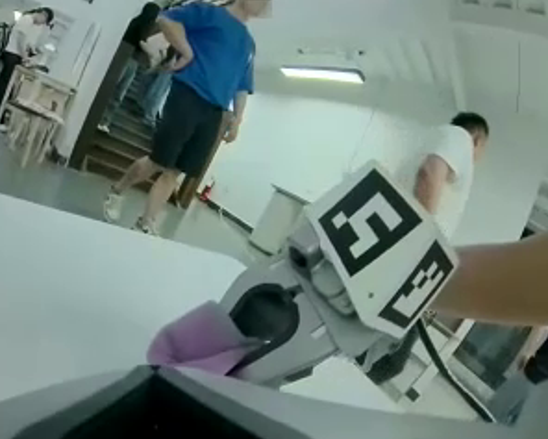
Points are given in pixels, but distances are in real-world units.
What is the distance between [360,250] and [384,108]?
367.9 centimetres

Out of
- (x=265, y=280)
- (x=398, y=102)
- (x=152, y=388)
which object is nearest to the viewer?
(x=152, y=388)

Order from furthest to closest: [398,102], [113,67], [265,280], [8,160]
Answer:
[398,102] → [113,67] → [8,160] → [265,280]

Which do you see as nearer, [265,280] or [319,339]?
[319,339]

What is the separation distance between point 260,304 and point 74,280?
20.0cm

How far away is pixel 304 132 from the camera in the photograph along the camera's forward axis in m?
3.773

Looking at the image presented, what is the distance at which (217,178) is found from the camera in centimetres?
425.2

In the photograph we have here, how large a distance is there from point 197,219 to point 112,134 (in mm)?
1340

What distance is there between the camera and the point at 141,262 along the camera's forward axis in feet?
1.283

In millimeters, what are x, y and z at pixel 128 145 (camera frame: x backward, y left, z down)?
(-2792, 1565, -869)

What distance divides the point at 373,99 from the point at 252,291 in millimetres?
3764

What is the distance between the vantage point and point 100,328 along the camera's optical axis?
20.9 centimetres

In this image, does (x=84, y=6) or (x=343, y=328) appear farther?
(x=84, y=6)

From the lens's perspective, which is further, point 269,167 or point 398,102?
point 269,167

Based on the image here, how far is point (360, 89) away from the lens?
139.76 inches

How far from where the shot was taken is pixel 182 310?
0.337 metres

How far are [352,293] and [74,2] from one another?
6.410 meters

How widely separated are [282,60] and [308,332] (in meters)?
4.353

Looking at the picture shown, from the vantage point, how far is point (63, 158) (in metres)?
2.026

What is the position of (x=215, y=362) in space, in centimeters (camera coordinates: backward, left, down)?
(-18.2, 3.5, 10.0)

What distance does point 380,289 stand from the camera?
163 millimetres

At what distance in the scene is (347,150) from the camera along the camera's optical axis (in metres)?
3.484

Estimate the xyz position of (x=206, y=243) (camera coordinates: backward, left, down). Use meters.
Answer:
(-2.355, 0.561, 0.207)
